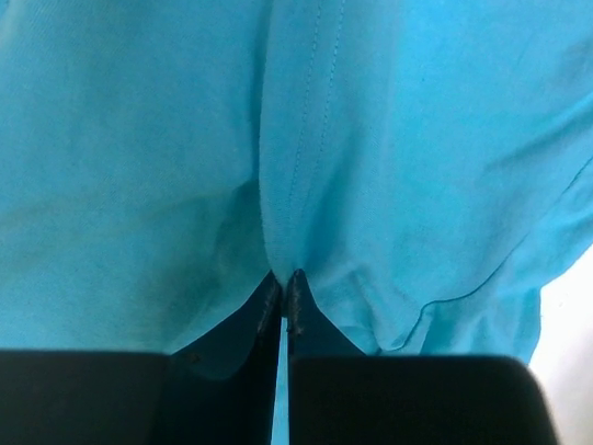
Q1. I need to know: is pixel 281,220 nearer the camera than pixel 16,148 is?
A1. No

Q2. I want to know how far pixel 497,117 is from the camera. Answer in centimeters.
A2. Around 16.2cm

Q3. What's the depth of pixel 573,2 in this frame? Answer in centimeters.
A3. Around 15.7cm

